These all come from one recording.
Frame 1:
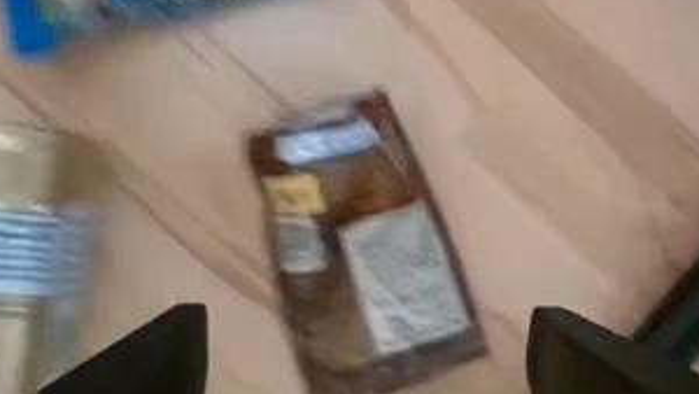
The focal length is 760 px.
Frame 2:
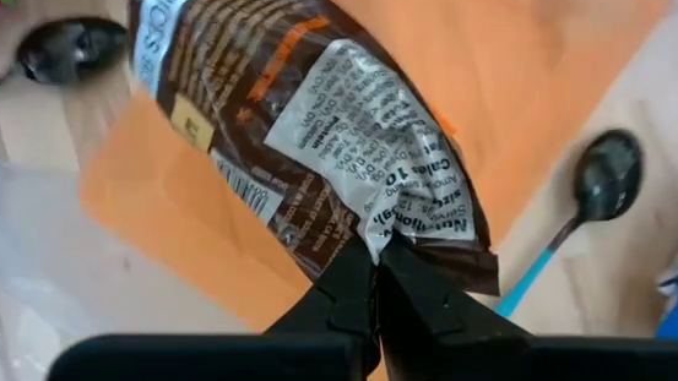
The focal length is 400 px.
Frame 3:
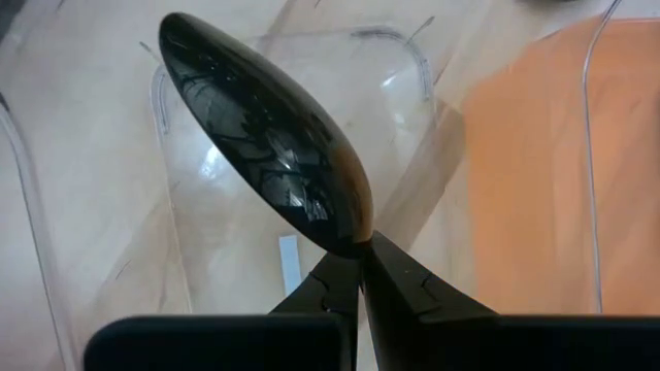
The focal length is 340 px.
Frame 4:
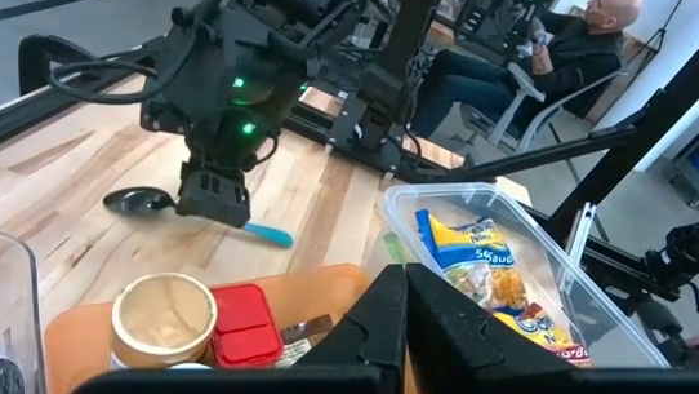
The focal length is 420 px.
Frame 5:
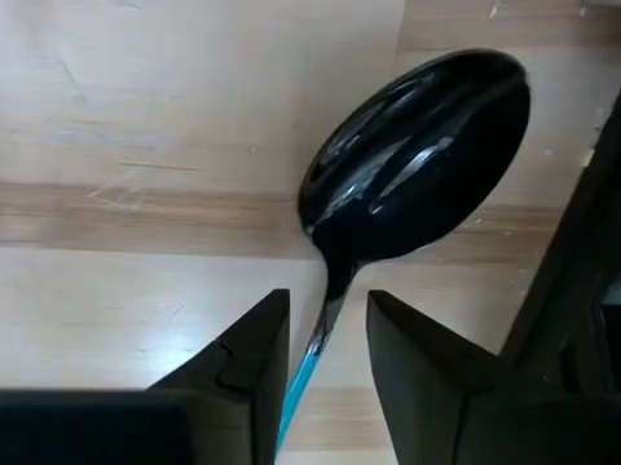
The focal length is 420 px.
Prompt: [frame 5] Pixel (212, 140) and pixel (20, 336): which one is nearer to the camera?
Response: Pixel (212, 140)

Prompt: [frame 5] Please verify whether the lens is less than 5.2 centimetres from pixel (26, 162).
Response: No

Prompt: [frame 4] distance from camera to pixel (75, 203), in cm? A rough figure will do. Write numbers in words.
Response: Forty-three centimetres

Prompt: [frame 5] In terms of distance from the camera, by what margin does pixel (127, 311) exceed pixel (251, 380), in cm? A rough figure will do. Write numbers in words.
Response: Six centimetres

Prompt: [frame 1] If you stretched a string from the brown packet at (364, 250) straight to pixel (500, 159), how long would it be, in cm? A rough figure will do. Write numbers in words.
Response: Seven centimetres

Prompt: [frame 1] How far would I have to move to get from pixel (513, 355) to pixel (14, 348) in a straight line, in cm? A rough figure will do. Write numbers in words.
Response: Twenty centimetres

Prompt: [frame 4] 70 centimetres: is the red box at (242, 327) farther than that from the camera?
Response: No

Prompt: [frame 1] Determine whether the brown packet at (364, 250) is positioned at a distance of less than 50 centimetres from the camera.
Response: Yes

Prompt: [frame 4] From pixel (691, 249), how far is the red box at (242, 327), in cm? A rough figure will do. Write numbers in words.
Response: Seventy-seven centimetres

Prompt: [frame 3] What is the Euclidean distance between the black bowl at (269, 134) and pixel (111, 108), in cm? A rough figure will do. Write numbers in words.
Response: Thirteen centimetres

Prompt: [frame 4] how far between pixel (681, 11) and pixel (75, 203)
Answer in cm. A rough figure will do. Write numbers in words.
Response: Four hundred seventy-six centimetres

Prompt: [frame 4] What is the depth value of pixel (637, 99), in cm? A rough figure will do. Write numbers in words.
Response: Three hundred eighty-five centimetres

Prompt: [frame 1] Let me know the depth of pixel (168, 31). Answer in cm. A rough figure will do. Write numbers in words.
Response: Thirty-one centimetres

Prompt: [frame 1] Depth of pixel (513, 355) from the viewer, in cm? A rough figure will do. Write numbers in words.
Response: Thirty-three centimetres

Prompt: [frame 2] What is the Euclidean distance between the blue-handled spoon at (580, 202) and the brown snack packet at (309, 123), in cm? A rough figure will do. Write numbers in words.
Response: Twenty-one centimetres

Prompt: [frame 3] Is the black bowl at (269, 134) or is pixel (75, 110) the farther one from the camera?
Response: Pixel (75, 110)

